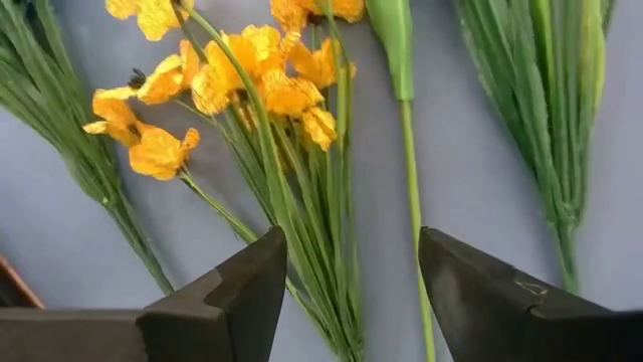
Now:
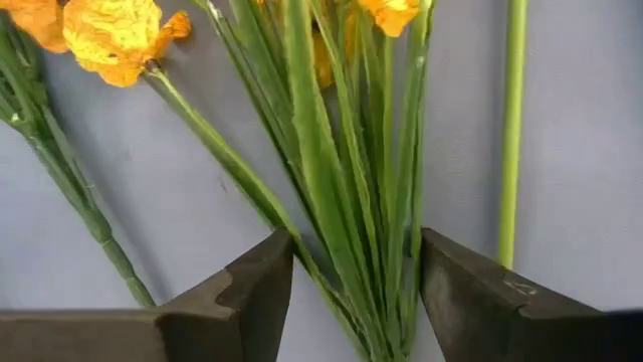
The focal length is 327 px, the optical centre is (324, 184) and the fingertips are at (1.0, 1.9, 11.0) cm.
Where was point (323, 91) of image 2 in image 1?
[287, 176]
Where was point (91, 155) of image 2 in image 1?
[149, 220]
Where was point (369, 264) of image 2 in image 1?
[326, 280]
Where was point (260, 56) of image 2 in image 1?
[251, 160]
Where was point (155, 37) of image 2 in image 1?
[178, 154]
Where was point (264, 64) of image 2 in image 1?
[254, 164]
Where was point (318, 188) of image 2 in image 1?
[290, 236]
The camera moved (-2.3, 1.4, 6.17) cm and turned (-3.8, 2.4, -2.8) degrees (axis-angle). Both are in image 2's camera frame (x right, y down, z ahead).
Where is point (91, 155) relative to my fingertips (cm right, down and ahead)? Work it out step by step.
Same point in image 1: (149, 220)
Lens distortion: small
Without the rotation = (149, 220) rotated by (3.8, -2.4, 2.8) degrees = (131, 190)
Disparity in x = 131 - 91 = 40 px
Pixels from centre = 131 - 324 = -193 px
Depth = (focal length * move right - pixels from centre * move ahead) / disparity = (327 * (-2.3) - (-193) * 6.17) / 40 = (-752.1 - (-1190.81)) / 40 = 438.71 / 40 = 11.0 cm
Right of the camera = (x - centre x) * depth / focal length = (91 - 324) * 11.0 / 327 = -7.8 cm
Down from the camera = (y - centre y) * depth / focal length = (155 - 184) * 11.0 / 327 = -1.0 cm
Offset = (right, down, depth) - fingertips = (-7.8, -1.0, 11.0) - (1.0, 1.9, 11.0) = (-8.8, -2.9, 0.0) cm
Would the fingertips close on that exact spot? no
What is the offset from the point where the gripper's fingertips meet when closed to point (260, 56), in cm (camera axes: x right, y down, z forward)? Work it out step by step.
Same point in image 1: (251, 160)
Lens distortion: small
Without the rotation = (251, 160) rotated by (3.8, -2.4, 2.8) degrees = (238, 134)
Disparity in y = 134 - 56 = 78 px
Pixels from centre = 134 - 184 = -50 px
Depth = (focal length * move down - pixels from centre * move ahead) / disparity = (327 * 1.4 - (-50) * 6.17) / 78 = (457.8 - (-308.5)) / 78 = 766.3 / 78 = 9.8 cm
Right of the camera = (x - centre x) * depth / focal length = (260 - 324) * 9.8 / 327 = -1.9 cm
Down from the camera = (y - centre y) * depth / focal length = (56 - 184) * 9.8 / 327 = -3.8 cm
Offset = (right, down, depth) - fingertips = (-1.9, -3.8, 9.8) - (1.0, 1.9, 11.0) = (-2.9, -5.7, -1.2) cm
Would the fingertips close on that exact spot? no
